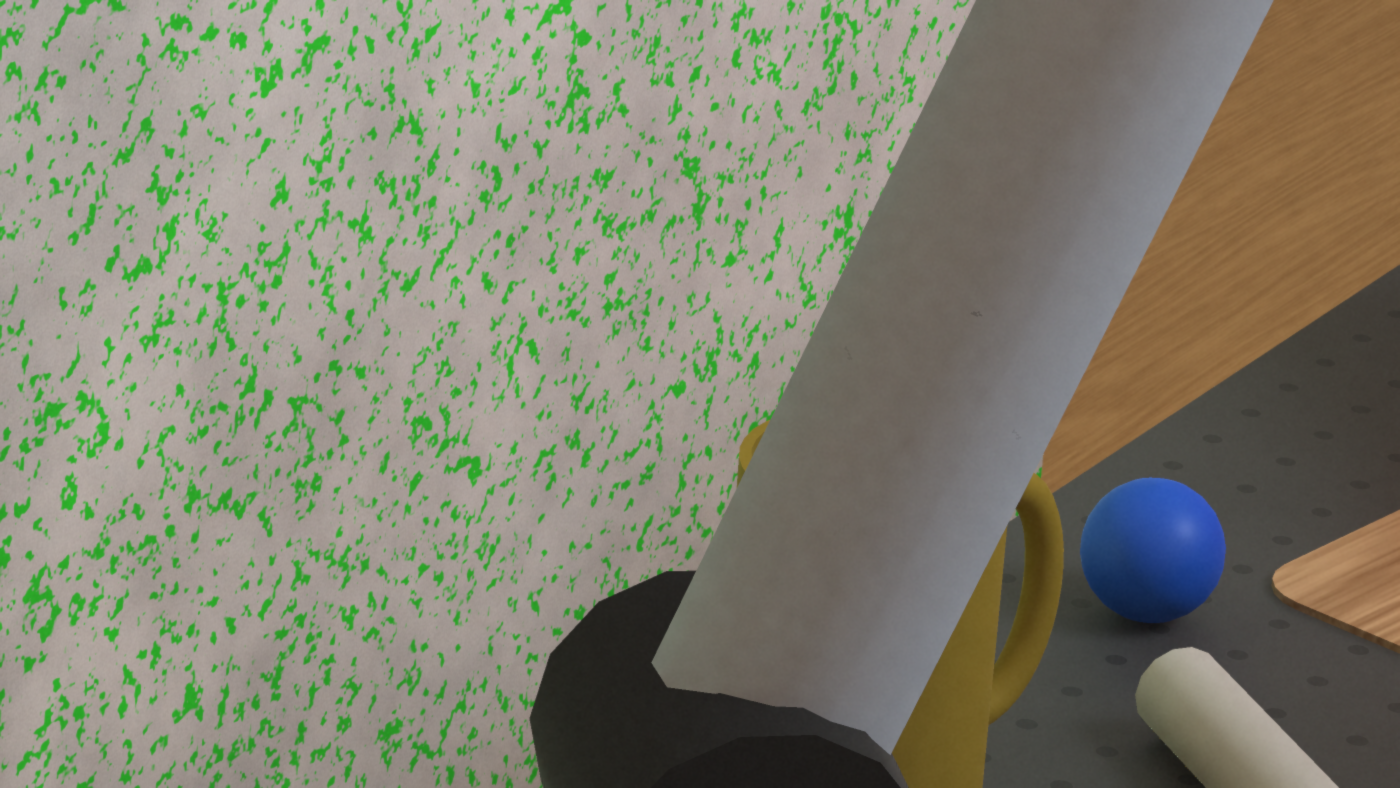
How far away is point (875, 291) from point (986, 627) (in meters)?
0.320

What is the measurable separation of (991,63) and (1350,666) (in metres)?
0.513

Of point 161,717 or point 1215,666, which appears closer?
point 1215,666

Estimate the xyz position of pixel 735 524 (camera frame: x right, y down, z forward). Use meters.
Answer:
(0.007, 0.026, 1.128)

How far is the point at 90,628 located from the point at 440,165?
7.26 inches

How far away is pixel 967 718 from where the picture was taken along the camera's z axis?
1.418 m

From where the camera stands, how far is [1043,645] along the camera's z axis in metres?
1.476

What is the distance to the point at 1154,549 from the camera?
1.560m

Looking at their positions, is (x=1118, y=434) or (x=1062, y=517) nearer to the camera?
(x=1062, y=517)

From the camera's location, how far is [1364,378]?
1748 millimetres

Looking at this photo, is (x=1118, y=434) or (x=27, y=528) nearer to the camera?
(x=27, y=528)

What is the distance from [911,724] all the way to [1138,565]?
0.173m

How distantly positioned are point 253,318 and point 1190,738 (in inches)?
12.09

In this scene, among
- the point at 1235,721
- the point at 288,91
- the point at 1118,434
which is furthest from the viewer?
the point at 1118,434

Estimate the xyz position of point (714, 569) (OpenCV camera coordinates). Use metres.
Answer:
(0.003, 0.034, 1.130)

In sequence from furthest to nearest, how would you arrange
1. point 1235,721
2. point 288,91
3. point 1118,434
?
point 1118,434, point 288,91, point 1235,721

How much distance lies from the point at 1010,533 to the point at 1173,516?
3.12 inches

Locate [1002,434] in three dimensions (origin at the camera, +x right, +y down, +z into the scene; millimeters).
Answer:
(58, 8, 1107)

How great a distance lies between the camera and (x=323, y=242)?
1.642 m

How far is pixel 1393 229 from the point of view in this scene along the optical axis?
3964 millimetres

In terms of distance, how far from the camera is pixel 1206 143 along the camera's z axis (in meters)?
4.091

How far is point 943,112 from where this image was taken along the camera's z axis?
1.097 m

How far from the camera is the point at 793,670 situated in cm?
111.9
